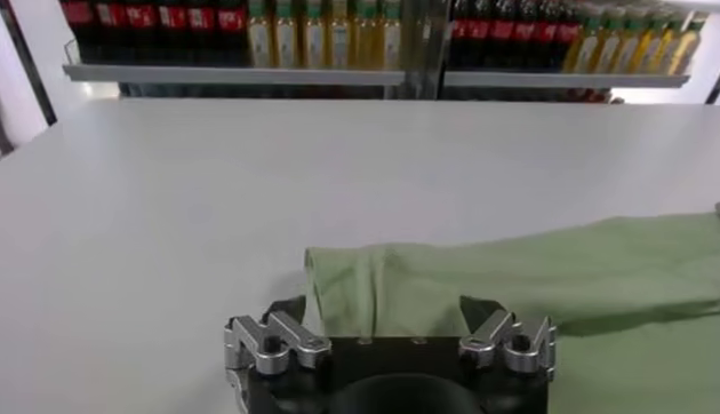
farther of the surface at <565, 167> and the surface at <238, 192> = surface at <565, 167>
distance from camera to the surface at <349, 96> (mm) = 1251
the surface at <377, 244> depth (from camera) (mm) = 321
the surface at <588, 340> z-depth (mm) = 254
